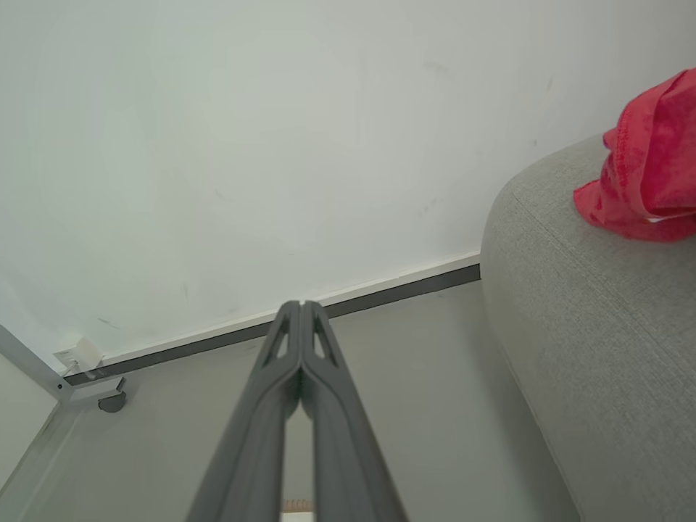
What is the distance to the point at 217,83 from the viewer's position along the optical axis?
22.55 inches

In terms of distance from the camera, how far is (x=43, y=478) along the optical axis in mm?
695

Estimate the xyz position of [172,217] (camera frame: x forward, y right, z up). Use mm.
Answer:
(694, -358, 91)

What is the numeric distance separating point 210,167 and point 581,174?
0.558 meters

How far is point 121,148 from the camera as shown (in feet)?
2.030

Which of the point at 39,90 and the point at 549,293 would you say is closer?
the point at 549,293

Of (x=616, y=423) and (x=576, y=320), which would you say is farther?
(x=576, y=320)

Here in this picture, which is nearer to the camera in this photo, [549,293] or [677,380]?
[677,380]

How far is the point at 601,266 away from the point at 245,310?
27.93 inches

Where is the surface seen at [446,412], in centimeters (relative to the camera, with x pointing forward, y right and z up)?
(57.4, 15.7, -24.4)

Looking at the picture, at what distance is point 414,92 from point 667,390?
51.8 cm

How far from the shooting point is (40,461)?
2.293 ft

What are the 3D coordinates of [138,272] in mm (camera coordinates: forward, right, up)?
(765, -480, -25)

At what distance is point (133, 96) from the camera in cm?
57.5

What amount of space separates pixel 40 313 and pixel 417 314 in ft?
3.125

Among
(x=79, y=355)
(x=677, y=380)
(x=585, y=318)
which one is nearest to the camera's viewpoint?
(x=677, y=380)

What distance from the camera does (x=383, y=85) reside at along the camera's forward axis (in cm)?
58.7

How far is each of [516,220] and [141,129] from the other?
60.8cm

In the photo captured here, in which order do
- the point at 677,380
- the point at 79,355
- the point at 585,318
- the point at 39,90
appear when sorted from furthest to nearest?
the point at 79,355, the point at 39,90, the point at 585,318, the point at 677,380

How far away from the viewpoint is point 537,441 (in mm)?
497

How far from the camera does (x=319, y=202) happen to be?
68.8 centimetres

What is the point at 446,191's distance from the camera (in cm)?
68.6

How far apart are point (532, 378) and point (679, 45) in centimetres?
56.4
